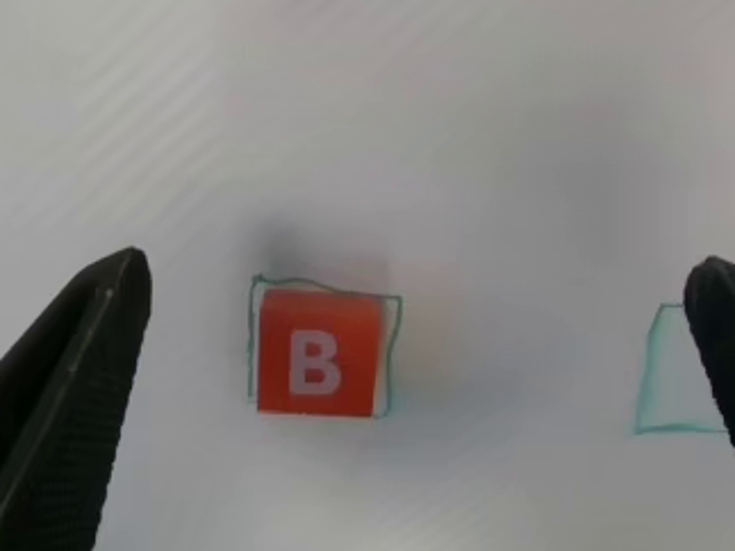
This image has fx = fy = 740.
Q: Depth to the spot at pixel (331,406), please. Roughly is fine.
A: 19 centimetres
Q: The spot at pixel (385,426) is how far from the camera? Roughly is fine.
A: 21 centimetres
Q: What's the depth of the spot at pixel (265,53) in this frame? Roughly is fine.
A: 18 centimetres
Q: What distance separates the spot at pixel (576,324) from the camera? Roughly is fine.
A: 20 centimetres
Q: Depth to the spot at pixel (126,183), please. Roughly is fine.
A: 18 centimetres
